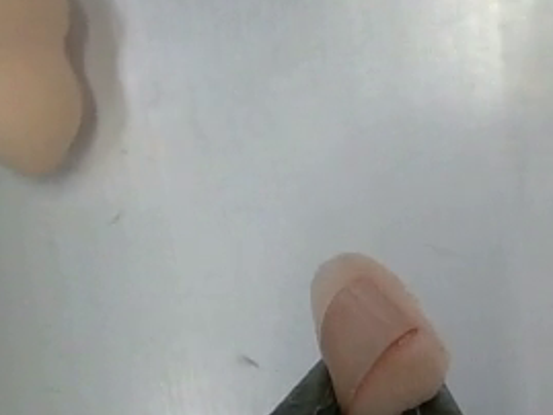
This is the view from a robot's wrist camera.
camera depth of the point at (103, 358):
26.0 cm.
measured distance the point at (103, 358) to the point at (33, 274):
3.3 cm.
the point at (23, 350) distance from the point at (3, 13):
10.4 cm.
